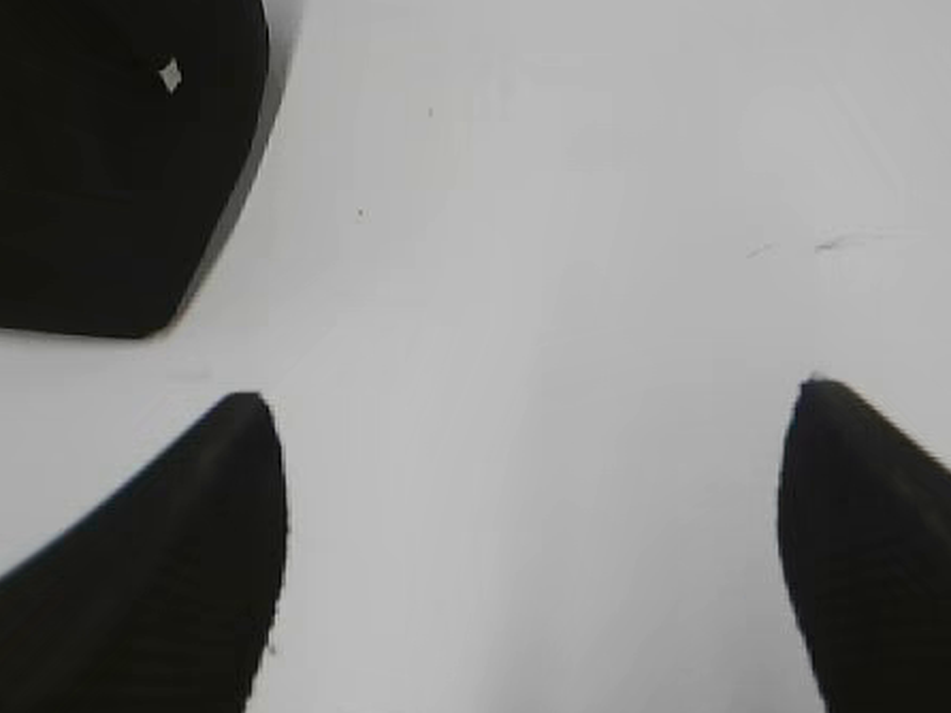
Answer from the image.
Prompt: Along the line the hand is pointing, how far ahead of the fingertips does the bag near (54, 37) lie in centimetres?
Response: Approx. 22.2 centimetres

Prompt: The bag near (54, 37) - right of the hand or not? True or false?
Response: False

